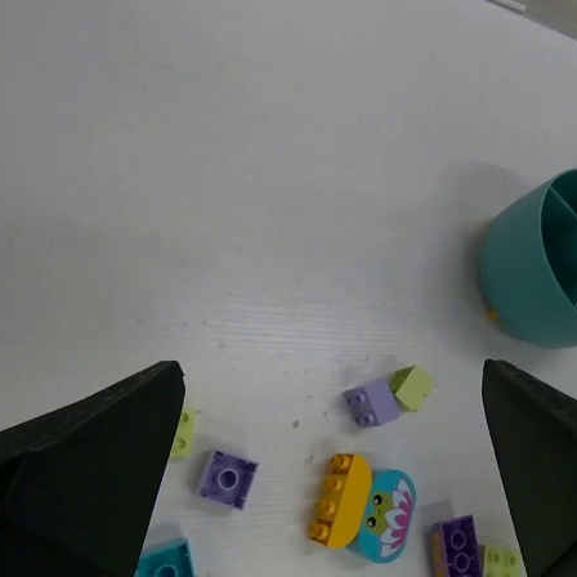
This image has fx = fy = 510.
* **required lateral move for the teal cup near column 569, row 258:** Right.
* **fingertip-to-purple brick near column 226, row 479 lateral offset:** 7.4 cm left.
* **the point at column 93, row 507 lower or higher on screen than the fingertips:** Lower.
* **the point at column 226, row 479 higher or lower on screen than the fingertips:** Lower.
